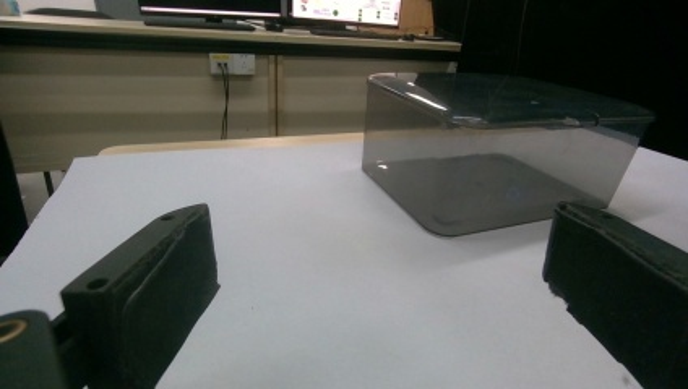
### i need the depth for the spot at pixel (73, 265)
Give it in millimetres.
approx. 232 mm

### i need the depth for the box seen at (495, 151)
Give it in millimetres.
approx. 264 mm

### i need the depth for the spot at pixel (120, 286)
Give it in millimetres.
approx. 58 mm

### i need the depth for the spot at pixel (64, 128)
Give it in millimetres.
approx. 1243 mm

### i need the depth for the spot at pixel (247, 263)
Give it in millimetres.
approx. 246 mm

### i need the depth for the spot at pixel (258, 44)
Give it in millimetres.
approx. 1351 mm

